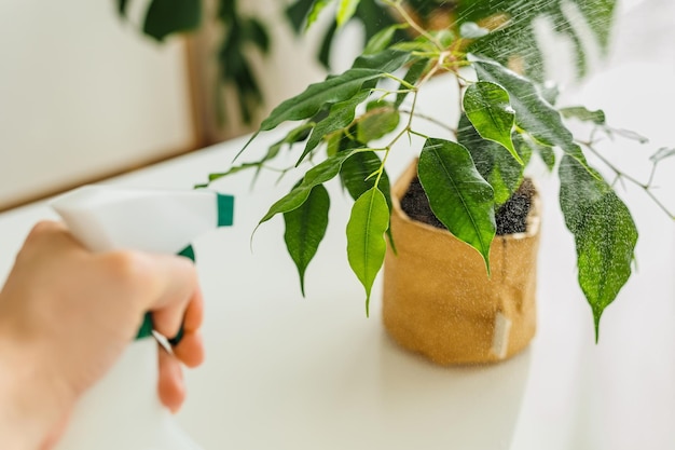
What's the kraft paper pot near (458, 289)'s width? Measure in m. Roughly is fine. Probably around 0.11 m.
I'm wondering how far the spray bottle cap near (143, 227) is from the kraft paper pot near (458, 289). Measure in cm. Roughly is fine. Approximately 23 cm.
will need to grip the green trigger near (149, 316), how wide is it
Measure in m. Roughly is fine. About 0.02 m across.
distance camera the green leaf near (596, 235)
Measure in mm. 711 mm or so.
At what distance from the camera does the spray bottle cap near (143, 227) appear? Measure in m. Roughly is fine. Approximately 0.66 m.
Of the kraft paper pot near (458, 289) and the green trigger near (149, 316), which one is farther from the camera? The kraft paper pot is the more distant one.
